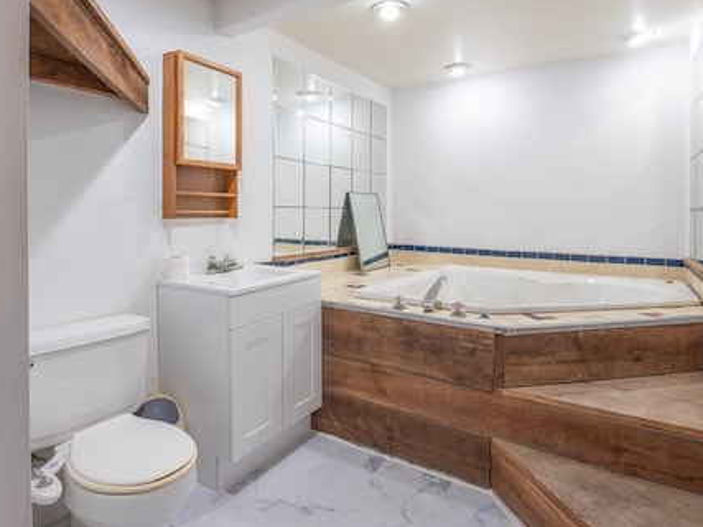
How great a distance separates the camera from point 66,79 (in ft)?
5.24

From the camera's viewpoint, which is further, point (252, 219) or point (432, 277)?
point (432, 277)

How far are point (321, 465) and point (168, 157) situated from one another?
161cm

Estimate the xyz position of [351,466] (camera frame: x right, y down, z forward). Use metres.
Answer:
(-0.01, 0.94, 2.24)

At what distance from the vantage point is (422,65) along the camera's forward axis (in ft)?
10.9

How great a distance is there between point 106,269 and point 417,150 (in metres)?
2.79

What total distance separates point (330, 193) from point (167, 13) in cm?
157

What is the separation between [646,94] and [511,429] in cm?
242

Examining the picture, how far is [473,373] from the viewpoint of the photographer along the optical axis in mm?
2096

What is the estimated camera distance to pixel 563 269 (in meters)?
3.42

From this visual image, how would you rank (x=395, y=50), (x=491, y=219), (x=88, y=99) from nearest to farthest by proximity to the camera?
(x=88, y=99) < (x=395, y=50) < (x=491, y=219)

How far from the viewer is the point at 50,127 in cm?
164

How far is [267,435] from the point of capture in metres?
2.12

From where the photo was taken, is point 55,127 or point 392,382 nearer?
point 55,127

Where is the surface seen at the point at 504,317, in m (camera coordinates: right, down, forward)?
(0.70, 0.24, 2.24)

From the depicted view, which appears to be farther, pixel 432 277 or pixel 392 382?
pixel 432 277

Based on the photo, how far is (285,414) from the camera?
2226mm

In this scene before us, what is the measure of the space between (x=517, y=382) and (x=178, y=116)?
190 cm

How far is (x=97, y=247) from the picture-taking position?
1.84 m

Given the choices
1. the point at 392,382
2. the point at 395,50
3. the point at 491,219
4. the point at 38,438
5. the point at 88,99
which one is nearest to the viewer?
the point at 38,438

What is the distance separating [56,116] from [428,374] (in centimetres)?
188

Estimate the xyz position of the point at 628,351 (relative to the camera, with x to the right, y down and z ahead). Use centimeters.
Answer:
(122, 38, 218)

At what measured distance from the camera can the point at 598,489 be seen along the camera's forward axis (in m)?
1.73
